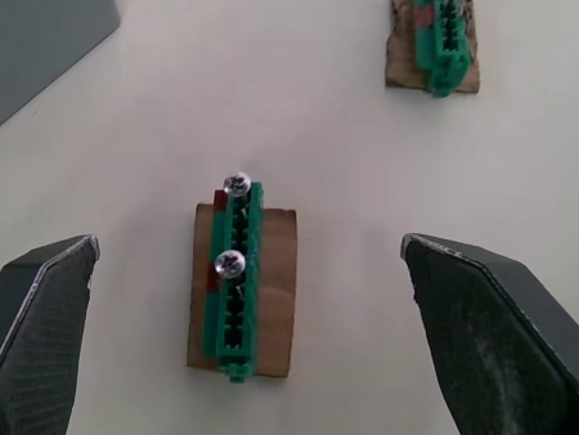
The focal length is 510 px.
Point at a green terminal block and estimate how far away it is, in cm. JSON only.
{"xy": [229, 323], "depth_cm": 11.2}
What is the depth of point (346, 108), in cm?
15.7
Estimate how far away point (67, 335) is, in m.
0.08
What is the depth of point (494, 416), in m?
0.07
